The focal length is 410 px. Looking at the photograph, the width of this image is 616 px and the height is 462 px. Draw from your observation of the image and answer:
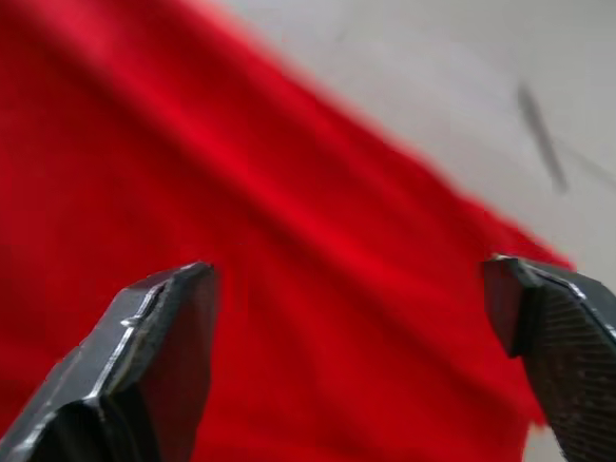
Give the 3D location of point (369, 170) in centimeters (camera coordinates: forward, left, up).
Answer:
(18.3, -2.7, 2.7)

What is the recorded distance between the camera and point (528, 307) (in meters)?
0.078

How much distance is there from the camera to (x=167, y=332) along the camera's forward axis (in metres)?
0.066

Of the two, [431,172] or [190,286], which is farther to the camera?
[431,172]

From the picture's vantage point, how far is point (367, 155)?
183 millimetres

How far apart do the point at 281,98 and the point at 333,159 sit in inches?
1.36

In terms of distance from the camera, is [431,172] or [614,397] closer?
[614,397]

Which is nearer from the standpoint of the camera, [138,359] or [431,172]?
[138,359]

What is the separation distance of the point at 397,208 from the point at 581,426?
0.408ft

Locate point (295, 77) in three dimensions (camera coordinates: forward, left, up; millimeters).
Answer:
(184, 5, 69)

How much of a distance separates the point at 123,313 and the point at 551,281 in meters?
0.076

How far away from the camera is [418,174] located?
0.186 metres

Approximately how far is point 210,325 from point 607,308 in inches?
3.01

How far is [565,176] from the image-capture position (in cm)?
20.9

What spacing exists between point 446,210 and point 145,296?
0.479ft

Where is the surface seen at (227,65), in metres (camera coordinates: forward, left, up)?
(0.173, 0.034, 0.070)

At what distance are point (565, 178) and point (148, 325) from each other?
21.8cm

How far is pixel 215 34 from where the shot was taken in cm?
17.2

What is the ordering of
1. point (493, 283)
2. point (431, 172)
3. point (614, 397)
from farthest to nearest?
point (431, 172), point (493, 283), point (614, 397)

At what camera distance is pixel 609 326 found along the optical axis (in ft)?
0.202

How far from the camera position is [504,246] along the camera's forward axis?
18.5 cm

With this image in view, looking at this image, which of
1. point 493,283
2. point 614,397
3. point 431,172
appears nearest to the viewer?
point 614,397

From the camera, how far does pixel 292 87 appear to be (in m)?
0.178
